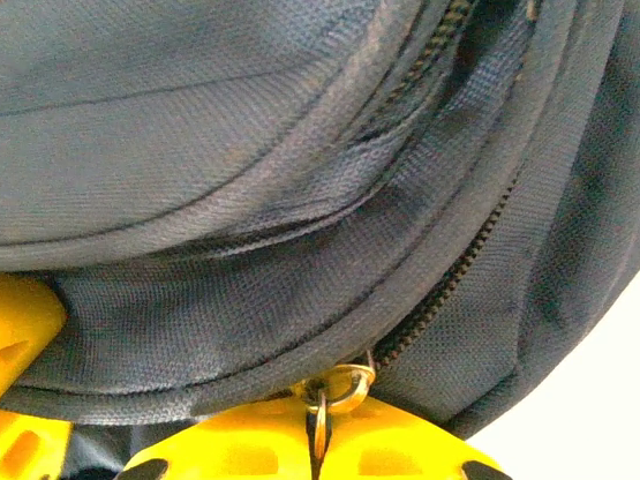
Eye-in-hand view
For point 382,269 versus point 610,449, closer to the camera is point 382,269.
When point 522,441 and point 351,73 are compared by distance to the camera, the closer is point 351,73.
Point 517,471 is farther from the camera than point 172,272 by 7 cm.
The Euclidean distance from point 517,471 to point 382,269 measures 12 cm.
